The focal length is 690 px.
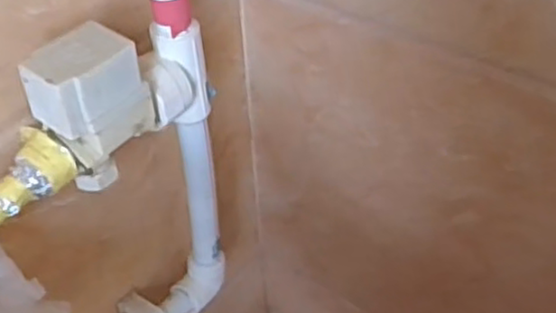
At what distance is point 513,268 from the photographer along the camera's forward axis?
478 mm

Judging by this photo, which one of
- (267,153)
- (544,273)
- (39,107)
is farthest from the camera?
(267,153)

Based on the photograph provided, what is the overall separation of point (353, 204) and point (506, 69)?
0.197 metres

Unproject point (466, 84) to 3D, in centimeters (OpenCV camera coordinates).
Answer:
(11.4, -4.4, 41.3)

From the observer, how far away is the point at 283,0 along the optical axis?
46.6 centimetres

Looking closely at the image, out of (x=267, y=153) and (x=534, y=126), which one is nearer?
(x=534, y=126)

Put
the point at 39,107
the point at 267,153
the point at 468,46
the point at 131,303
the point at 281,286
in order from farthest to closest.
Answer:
the point at 281,286
the point at 267,153
the point at 131,303
the point at 468,46
the point at 39,107

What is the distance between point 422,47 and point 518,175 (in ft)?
0.332

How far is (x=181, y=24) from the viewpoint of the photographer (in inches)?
14.93

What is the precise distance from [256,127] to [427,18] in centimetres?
20.5

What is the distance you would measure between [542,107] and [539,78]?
0.74 inches

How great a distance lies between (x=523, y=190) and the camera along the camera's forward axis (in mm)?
433

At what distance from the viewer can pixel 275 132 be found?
0.557m

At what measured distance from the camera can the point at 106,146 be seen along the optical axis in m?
0.354

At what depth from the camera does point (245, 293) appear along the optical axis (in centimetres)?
72.8

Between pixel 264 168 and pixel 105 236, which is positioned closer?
pixel 105 236

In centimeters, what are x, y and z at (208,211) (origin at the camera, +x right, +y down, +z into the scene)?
(-4.9, 3.9, 48.4)

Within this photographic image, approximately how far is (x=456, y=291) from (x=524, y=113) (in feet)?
0.628

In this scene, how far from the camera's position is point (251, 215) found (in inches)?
25.71

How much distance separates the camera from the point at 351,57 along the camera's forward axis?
1.503ft

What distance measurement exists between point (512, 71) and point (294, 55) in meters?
0.159

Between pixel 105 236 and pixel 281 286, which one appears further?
pixel 281 286

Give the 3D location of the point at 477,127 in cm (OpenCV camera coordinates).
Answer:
(12.4, -1.8, 42.5)
